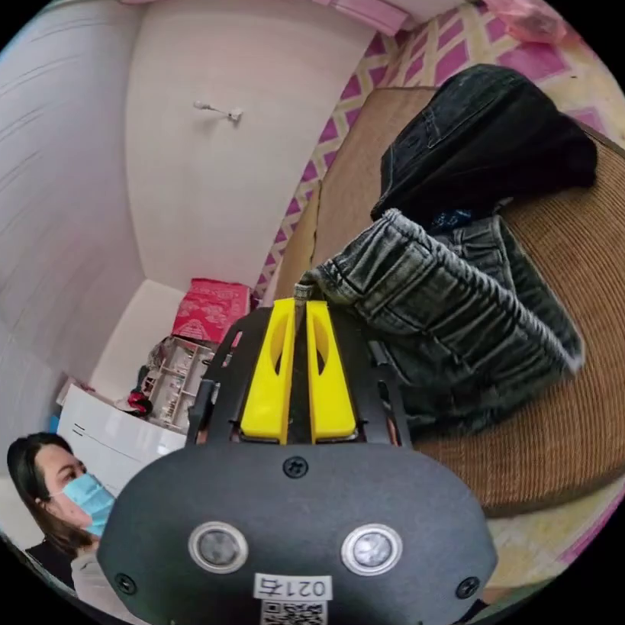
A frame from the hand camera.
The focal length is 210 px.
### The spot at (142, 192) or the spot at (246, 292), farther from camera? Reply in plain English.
The spot at (246, 292) is the more distant one.

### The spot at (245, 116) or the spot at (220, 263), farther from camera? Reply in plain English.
The spot at (220, 263) is the more distant one.

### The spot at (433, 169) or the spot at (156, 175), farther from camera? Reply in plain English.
The spot at (156, 175) is the more distant one.

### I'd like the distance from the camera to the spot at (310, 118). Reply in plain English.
Looks like 4.2 ft.

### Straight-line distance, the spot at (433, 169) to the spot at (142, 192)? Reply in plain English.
I'd say 9.4 ft.

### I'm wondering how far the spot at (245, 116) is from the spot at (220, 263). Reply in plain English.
I'd say 6.1 ft.

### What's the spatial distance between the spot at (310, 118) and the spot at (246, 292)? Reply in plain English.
I'd say 7.6 ft.

